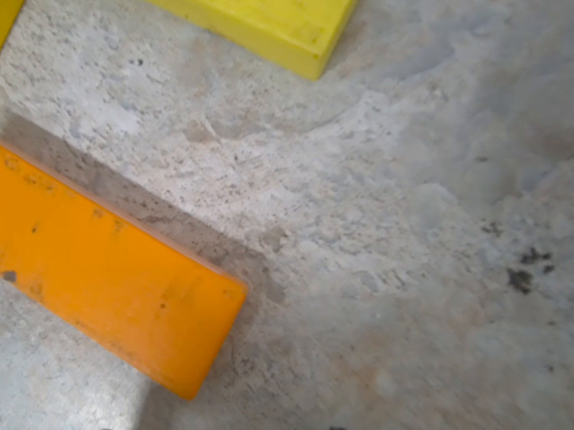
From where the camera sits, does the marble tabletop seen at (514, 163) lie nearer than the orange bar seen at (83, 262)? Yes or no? No
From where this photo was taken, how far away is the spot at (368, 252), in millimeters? The camera is 108 mm from the spot at (368, 252).
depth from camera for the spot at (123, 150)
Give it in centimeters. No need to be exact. 11 cm or so.
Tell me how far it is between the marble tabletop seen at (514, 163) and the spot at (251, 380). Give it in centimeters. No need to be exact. ~9 cm
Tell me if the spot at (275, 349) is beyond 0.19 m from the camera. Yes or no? No
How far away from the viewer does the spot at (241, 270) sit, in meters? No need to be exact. The depth is 0.11 m.
